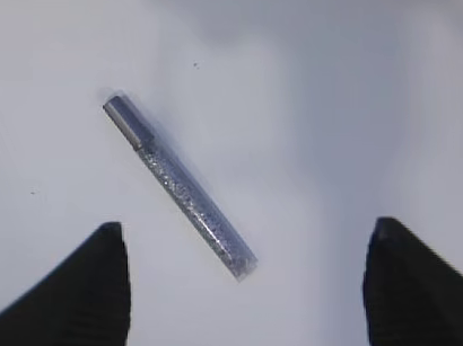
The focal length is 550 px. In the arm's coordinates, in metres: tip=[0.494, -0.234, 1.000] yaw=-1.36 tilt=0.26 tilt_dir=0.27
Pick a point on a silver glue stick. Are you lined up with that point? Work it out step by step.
Silver glue stick: pixel (181, 187)
Spot straight below the gripper: (243, 106)
Offset right in the image ≈ -0.036 m
Offset up in the image ≈ -0.045 m
Image right, in the arm's axes = (cos(yaw), sin(yaw)) = (cos(-1.36), sin(-1.36)) = (0.209, -0.978)
Image up, in the arm's axes = (-sin(yaw), cos(yaw)) = (0.978, 0.209)
Move = offset right × image right + offset up × image up = -0.036 × (0.209, -0.978) + (-0.045) × (0.978, 0.209) = (-0.052, 0.026) m
Target = tip + move = (0.494, -0.234) + (-0.052, 0.026) = (0.442, -0.208) m
Length of the move = √((-0.052)² + 0.026²) = 0.058 m
Lined up (within 0.02 m)? 0.058 ≥ 0.02, so no
